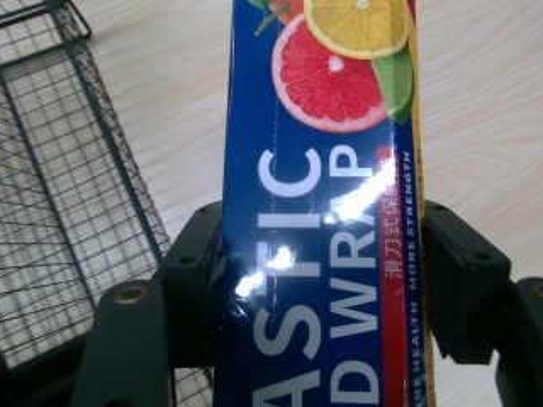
[request] If I'm looking through this camera, how far away is the surface at <67, 122>?
[reply] 0.305 m.
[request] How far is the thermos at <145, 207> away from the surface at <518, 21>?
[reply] I don't see the thermos anywhere in the frame.
[request] Out of the surface at <182, 192> and the surface at <374, 263>, which is closer in?
[reply] The surface at <374, 263>.
[request] Locate a long blue plastic wrap box and estimate the distance from the camera (metres).
[reply] <321, 212>, 0.083 m
